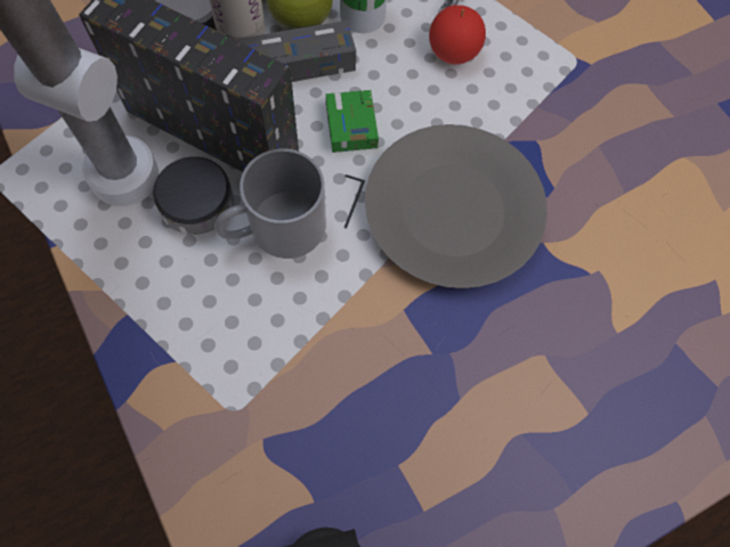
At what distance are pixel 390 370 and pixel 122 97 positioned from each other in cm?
44.4

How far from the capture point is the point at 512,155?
2.627ft

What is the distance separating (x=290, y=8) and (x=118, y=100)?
0.781ft

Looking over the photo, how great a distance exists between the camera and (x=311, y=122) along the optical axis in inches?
32.71

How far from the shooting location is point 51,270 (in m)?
1.75

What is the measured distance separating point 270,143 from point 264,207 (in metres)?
0.10

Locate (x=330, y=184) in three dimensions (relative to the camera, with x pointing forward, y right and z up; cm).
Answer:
(80.1, -4.1, 10.5)

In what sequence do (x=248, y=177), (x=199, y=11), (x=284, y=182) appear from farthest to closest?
(x=199, y=11) → (x=284, y=182) → (x=248, y=177)

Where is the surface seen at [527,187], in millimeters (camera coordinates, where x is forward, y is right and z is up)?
(789, 188, 100)

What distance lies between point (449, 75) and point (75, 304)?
1.716 ft

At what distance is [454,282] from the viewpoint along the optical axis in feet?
2.42

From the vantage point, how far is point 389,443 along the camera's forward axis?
69.5cm

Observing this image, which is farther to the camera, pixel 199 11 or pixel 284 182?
pixel 199 11

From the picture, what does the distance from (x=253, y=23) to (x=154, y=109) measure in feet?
0.52

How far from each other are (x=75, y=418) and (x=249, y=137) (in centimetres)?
117.6

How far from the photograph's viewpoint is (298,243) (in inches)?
28.79

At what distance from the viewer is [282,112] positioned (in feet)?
2.28

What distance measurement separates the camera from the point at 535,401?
716 millimetres

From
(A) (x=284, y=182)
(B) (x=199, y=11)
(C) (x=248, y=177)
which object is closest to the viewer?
(C) (x=248, y=177)

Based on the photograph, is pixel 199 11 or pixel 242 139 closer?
pixel 242 139

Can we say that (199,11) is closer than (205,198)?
No

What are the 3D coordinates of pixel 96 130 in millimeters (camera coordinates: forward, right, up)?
(667, -263, 140)

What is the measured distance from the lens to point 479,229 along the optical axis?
2.564 ft
